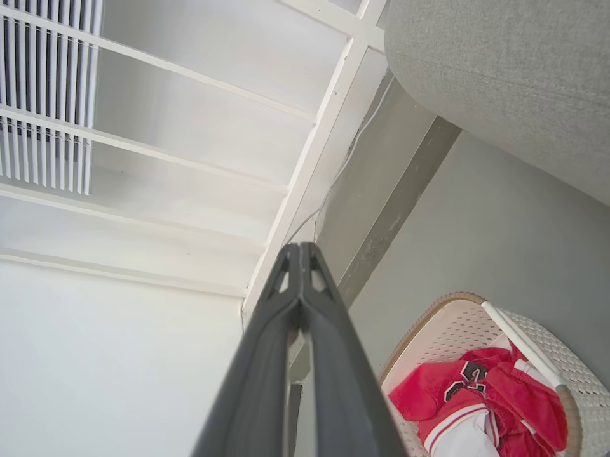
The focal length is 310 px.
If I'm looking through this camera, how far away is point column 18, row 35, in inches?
22 in

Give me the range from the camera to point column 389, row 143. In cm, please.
78 cm

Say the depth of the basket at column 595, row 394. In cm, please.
32 cm

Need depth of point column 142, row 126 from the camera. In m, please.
0.90 m

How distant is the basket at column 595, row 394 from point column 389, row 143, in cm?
61 cm

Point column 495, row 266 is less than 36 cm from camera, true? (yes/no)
no

